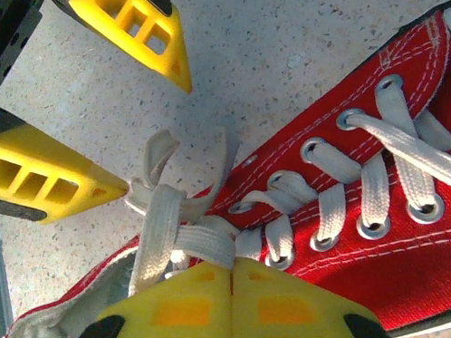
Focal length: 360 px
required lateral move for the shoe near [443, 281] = right
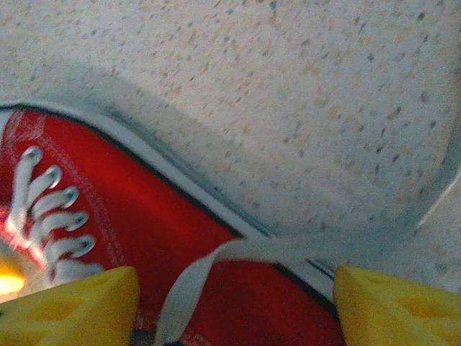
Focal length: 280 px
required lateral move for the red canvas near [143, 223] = left
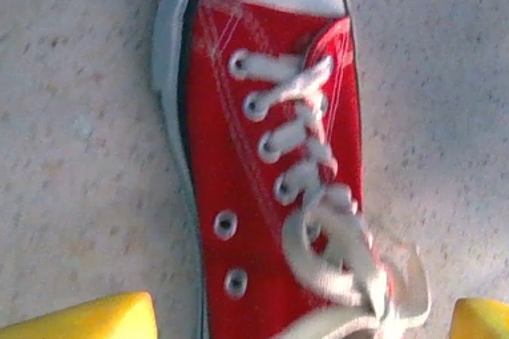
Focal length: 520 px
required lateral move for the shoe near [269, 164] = left
